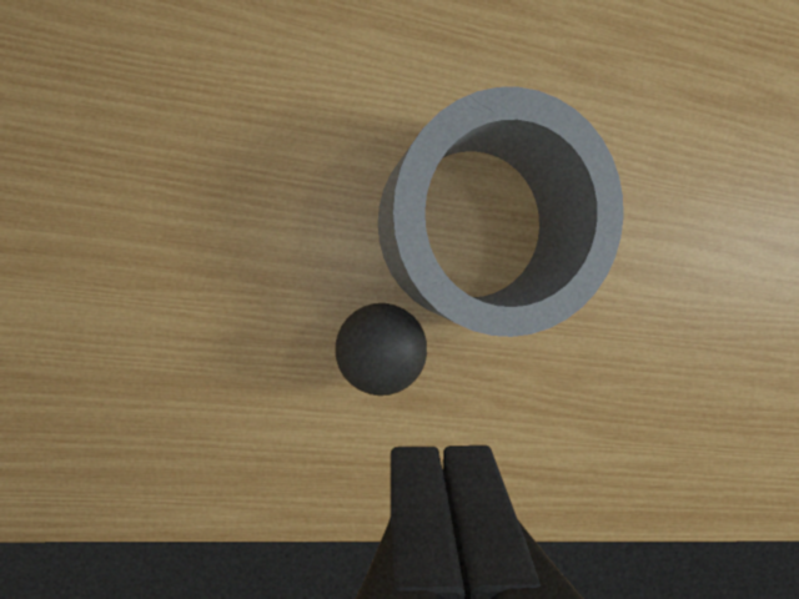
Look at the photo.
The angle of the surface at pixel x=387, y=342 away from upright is 71 deg.
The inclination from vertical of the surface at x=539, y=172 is 0 deg.
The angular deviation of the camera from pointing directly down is 12 deg.
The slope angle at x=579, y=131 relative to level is 0 deg.
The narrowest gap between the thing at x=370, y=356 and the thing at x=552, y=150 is 0.7 cm.
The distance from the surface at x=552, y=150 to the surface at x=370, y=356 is 12.1 cm.
